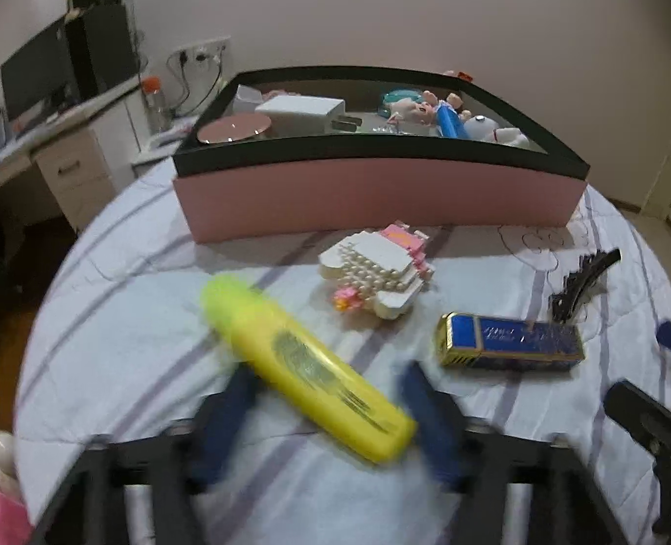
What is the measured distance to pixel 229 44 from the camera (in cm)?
90.9

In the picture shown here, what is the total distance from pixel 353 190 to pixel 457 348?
95mm

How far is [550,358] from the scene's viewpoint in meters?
0.108

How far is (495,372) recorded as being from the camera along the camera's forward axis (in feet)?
0.382

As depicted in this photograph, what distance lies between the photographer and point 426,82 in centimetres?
30.7

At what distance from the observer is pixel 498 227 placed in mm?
184

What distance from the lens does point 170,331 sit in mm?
123

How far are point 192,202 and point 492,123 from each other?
229 millimetres

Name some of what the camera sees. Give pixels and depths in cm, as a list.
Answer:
- yellow highlighter (306, 367): 10.1 cm
- black hair clip (583, 279): 13.6 cm

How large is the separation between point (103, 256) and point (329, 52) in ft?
4.099

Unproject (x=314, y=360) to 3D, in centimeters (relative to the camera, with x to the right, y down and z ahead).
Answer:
(-0.7, 3.1, 10.2)

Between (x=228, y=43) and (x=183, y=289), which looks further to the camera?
(x=228, y=43)

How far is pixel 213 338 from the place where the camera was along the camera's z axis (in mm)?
123

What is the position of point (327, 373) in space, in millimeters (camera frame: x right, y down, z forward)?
(-3, 34, 100)

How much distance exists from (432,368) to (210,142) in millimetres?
156

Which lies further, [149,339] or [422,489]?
[149,339]

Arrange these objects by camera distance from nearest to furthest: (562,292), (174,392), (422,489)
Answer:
(422,489), (174,392), (562,292)

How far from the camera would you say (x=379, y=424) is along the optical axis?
90 mm
